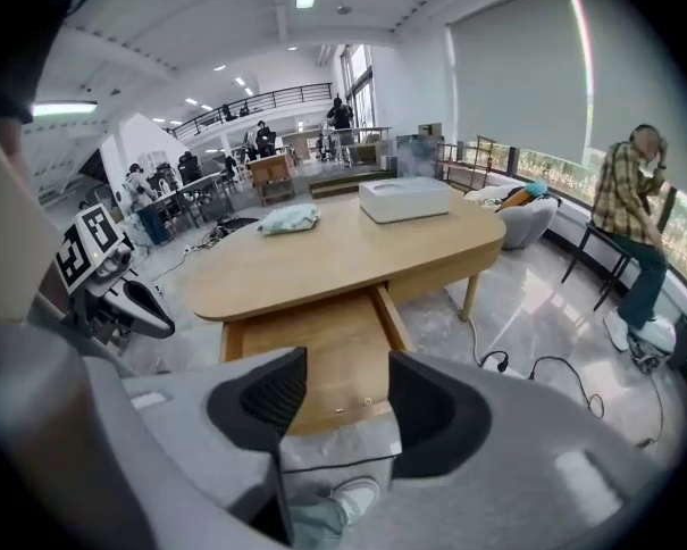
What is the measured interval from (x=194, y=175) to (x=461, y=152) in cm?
483.6

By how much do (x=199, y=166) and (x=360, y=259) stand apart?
413.6 cm

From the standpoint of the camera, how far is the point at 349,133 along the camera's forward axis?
2917mm

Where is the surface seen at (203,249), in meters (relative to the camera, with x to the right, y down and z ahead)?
(-1.656, -0.284, 1.697)

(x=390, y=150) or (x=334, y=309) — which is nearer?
(x=334, y=309)

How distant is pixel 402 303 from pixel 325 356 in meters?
0.590

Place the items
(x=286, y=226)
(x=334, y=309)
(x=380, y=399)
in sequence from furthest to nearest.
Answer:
(x=286, y=226), (x=334, y=309), (x=380, y=399)

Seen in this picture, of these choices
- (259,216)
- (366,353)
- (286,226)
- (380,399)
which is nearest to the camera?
(380,399)

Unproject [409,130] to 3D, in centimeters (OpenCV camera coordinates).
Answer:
(125.3, -272.6, 251.7)

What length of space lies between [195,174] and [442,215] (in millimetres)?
4207

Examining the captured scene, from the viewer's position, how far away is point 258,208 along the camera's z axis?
2.772 metres

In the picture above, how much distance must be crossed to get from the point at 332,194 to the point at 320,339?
2.680 metres

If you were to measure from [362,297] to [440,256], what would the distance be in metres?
0.202

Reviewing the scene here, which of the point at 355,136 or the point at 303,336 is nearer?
the point at 303,336

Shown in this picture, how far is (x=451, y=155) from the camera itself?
1930 millimetres

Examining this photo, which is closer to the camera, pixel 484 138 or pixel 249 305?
pixel 249 305

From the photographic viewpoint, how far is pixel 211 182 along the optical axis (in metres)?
2.251

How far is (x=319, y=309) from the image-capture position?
411 millimetres

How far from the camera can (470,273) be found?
440mm

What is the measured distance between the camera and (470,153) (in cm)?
184.6

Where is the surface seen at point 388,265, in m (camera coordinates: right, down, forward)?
(0.091, -0.019, 0.336)

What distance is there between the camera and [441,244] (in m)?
0.368

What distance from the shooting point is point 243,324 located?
384mm
